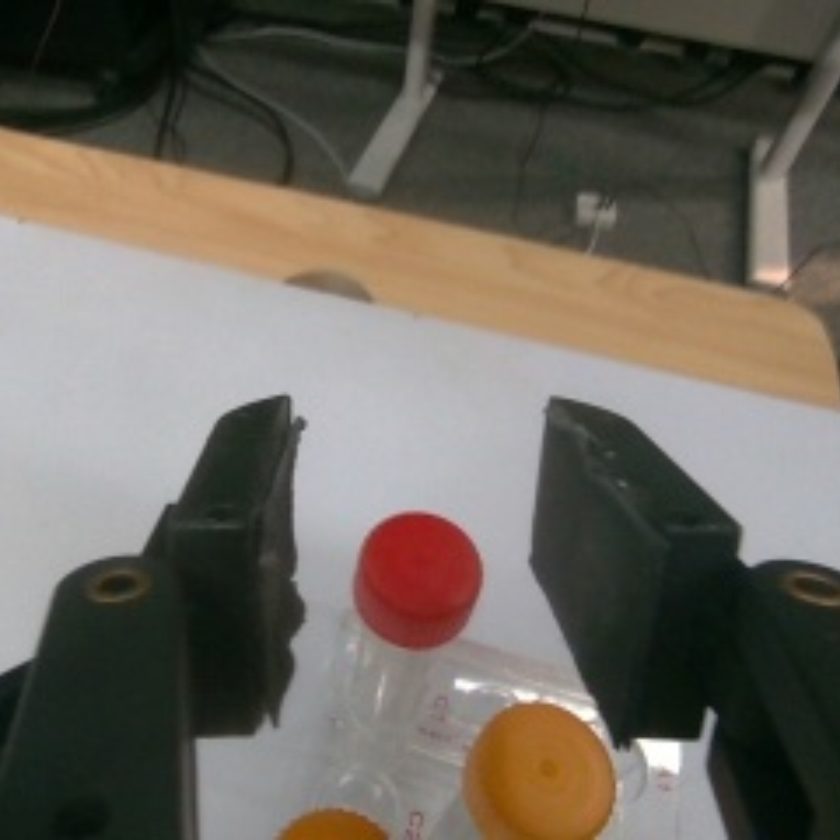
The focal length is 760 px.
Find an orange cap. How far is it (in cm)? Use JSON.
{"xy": [537, 778], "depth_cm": 10.9}
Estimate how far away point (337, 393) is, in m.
0.31
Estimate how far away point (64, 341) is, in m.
0.32
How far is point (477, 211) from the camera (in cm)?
143.2
